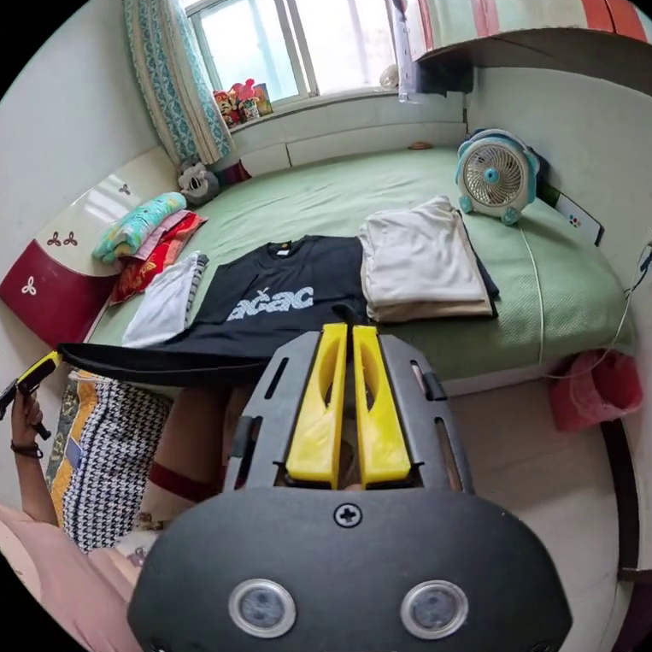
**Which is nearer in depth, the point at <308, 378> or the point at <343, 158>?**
point at <308, 378>

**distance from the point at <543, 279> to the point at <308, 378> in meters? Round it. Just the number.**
0.59

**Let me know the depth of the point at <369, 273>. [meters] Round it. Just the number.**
0.44

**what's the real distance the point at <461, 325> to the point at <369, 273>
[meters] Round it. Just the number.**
0.20

